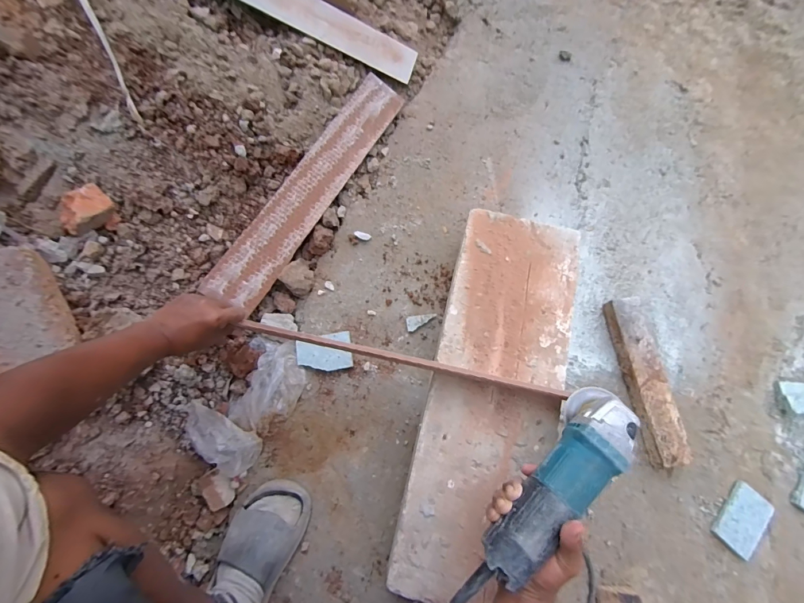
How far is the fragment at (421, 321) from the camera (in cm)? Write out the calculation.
Edge pixels: (405, 320), (436, 316)
True size ≈ 6.1 cm
Size in pixels = √((436 − 405)² + (320 − 316)²) = 31 px
Focal length ≈ 360 px
Distance from the camera = focal length × true size / size in pixels = 360 × 6.1 / 31 = 70.8 cm
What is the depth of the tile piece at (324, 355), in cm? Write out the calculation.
Edge pixels: (297, 363), (351, 353)
True size ≈ 10.2 cm
Size in pixels = √((351 − 297)² + (363 − 353)²) = 55 px
Distance from the camera = focal length × true size / size in pixels = 360 × 10.2 / 55 = 66.8 cm
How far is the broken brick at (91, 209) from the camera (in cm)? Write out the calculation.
Edge pixels: (60, 223), (113, 201)
True size ≈ 9.2 cm
Size in pixels = √((113 − 60)² + (223 − 201)²) = 57 px
Distance from the camera = focal length × true size / size in pixels = 360 × 9.2 / 57 = 58.1 cm
